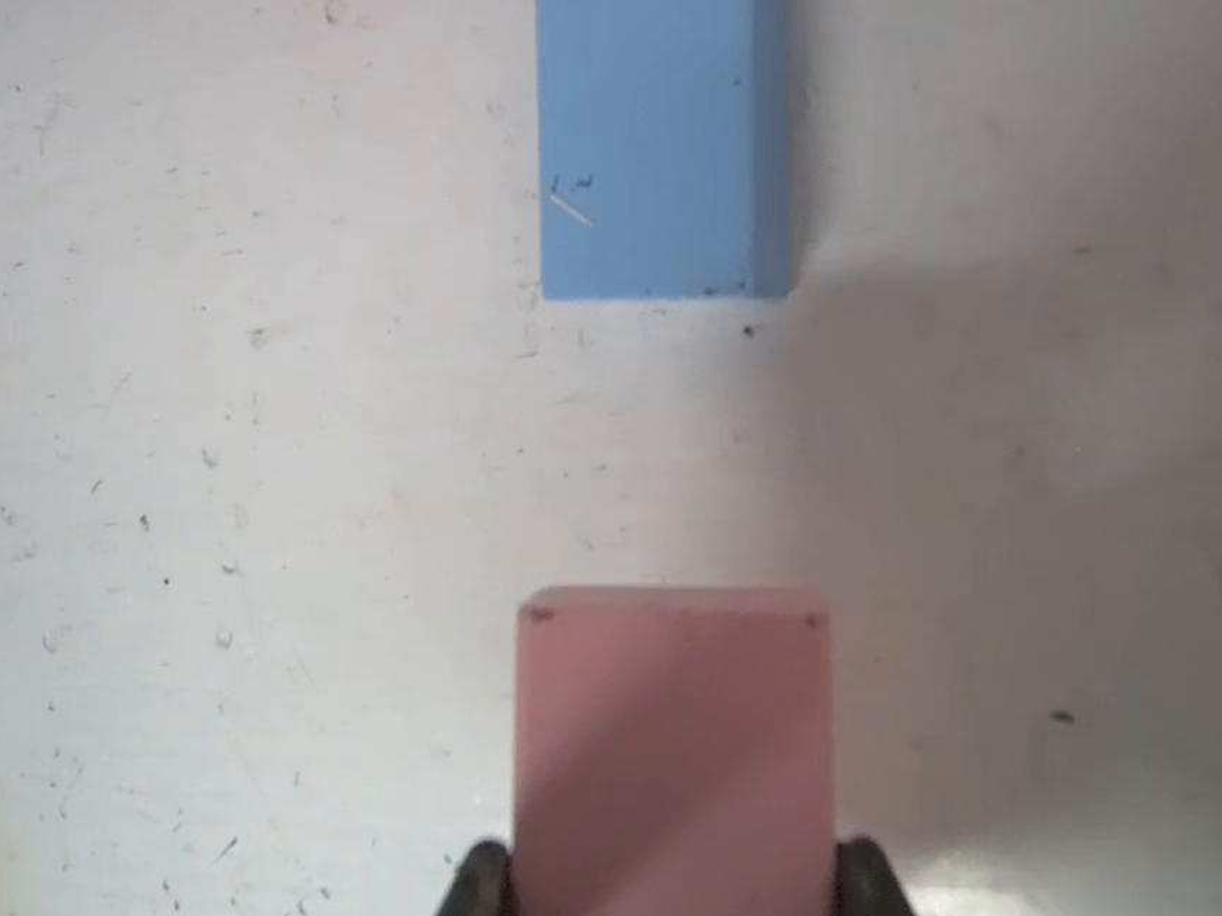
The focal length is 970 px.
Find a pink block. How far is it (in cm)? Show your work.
Position in the image: (677, 690)
Edge pixels: (517, 900), (832, 900)
Span in the image = 832 − 517 = 315 px
Physical span ≈ 2.7 cm
Distance = focal length × physical span ÷ span in the image = 970 × 2.7 ÷ 315 = 8.3 cm
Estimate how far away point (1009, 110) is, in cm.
11.3
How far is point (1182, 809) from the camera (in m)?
0.109
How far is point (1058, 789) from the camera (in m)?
0.114
